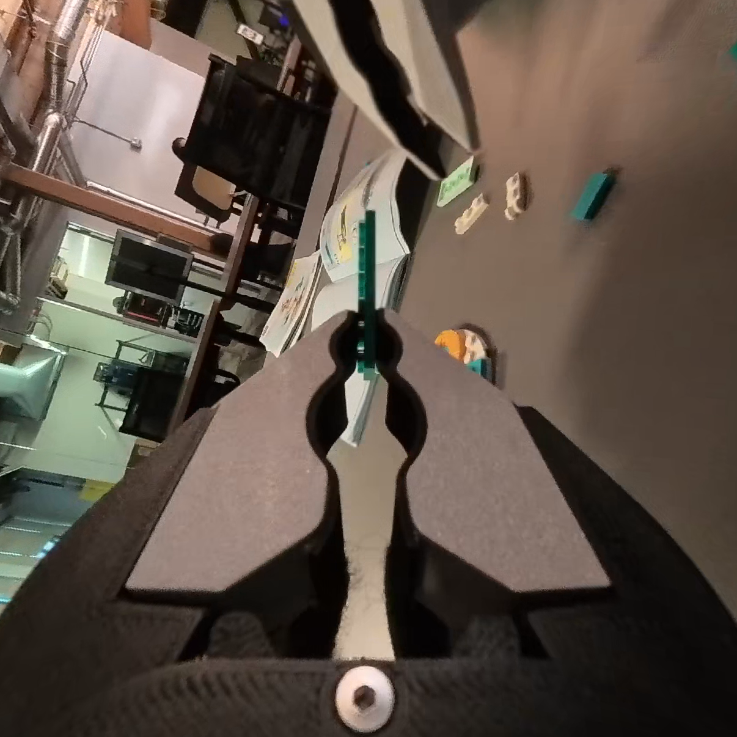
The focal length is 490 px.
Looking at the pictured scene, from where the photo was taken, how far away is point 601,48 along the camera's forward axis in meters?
0.193

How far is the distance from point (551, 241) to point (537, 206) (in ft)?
0.077

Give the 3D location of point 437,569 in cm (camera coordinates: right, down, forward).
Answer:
(1.0, 2.8, 6.9)

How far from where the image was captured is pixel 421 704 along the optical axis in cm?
5.0

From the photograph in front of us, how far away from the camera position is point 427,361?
110 millimetres

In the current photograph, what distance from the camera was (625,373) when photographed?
5.59 inches

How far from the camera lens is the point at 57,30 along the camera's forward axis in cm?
491.0

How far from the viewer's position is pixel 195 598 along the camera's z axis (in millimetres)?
64

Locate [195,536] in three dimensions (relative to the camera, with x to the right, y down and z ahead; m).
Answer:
(-0.025, 0.024, 0.071)

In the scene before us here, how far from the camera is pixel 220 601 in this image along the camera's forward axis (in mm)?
64

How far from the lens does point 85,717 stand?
0.050 metres

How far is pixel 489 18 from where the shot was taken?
0.307m

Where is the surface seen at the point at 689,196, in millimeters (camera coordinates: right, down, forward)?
(91, -49, 138)
